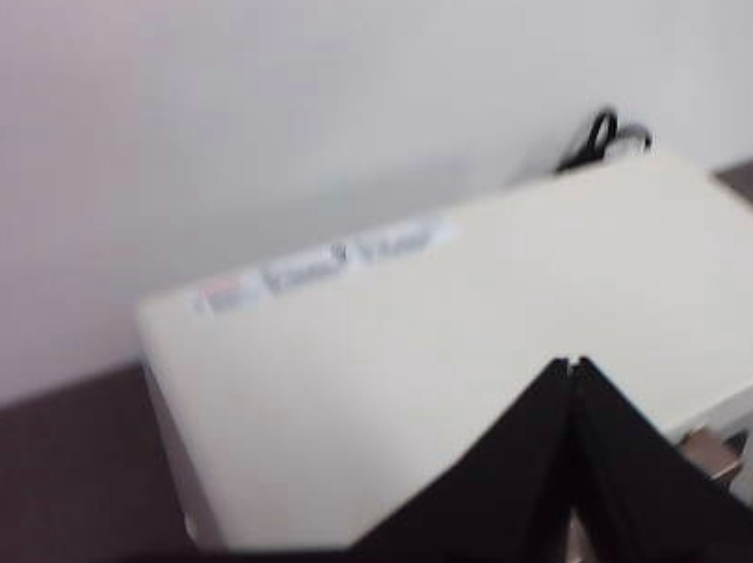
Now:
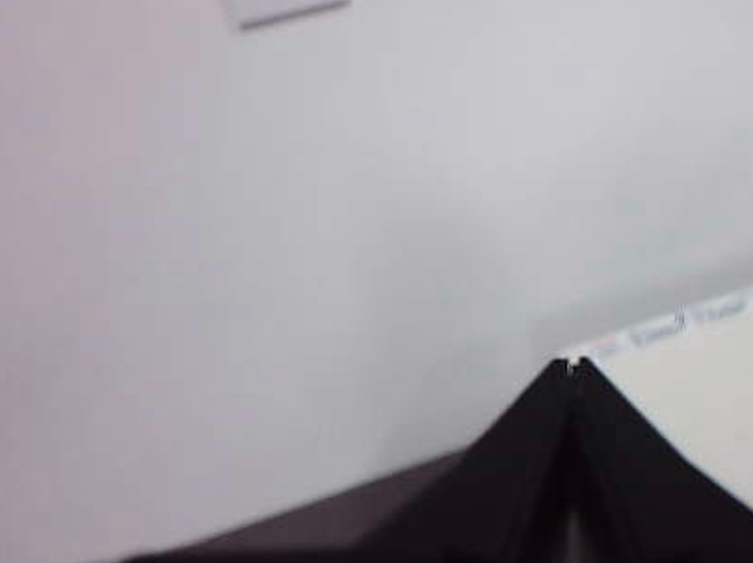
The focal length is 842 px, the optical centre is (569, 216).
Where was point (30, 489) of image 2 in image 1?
out of view
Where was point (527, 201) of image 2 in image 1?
[113, 64]
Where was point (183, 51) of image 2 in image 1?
out of view
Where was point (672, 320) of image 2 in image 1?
[326, 256]
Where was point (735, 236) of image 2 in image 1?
[413, 138]
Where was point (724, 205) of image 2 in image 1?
[403, 97]
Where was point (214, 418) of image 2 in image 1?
out of view
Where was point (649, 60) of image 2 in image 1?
out of view
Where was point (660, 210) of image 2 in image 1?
[319, 97]
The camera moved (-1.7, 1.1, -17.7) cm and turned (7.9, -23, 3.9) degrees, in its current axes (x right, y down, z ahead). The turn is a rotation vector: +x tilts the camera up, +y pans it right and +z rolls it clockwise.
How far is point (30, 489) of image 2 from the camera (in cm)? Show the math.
In image 1: out of view, so can't triangulate
Depth by eye ≈ 76.1 cm
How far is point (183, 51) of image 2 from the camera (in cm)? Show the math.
In image 1: out of view, so can't triangulate
Depth by eye ≈ 64.7 cm
